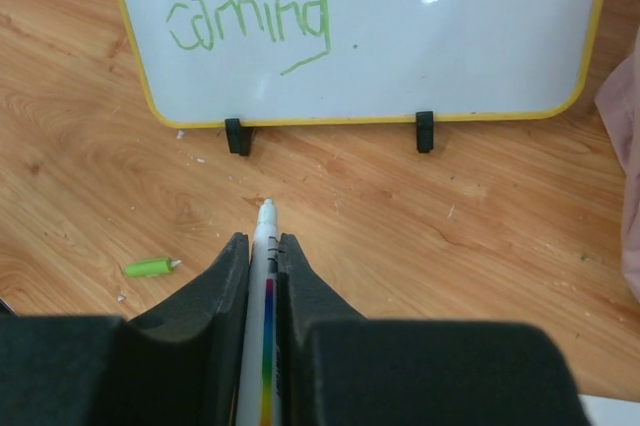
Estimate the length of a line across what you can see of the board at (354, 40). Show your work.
Physical span: about 34.6 cm
Edges: (131, 40), (593, 40)
Span in the image = 593 - 131 = 462 px
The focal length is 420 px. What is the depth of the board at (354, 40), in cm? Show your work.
Depth = focal length * physical span / span in the image = 420 * 34.6 / 462 = 31.5 cm
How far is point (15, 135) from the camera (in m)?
0.49
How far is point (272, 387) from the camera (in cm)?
8.9
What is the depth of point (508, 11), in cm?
28.1
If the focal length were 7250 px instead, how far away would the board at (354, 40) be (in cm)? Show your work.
Depth = focal length * physical span / span in the image = 7250 * 34.6 / 462 = 543.0 cm
